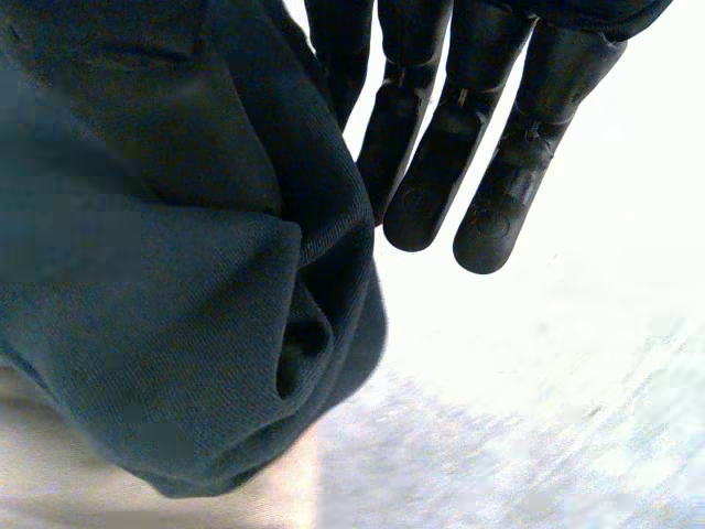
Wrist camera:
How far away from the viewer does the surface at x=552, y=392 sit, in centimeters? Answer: ~67.5 cm.
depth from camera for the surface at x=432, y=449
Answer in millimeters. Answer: ~708 mm.
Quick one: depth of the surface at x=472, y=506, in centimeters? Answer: ~75.6 cm.
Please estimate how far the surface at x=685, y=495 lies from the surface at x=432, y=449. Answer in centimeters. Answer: ~47.2 cm.
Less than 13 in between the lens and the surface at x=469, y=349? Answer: No.
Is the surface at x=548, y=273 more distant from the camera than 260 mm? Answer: Yes.
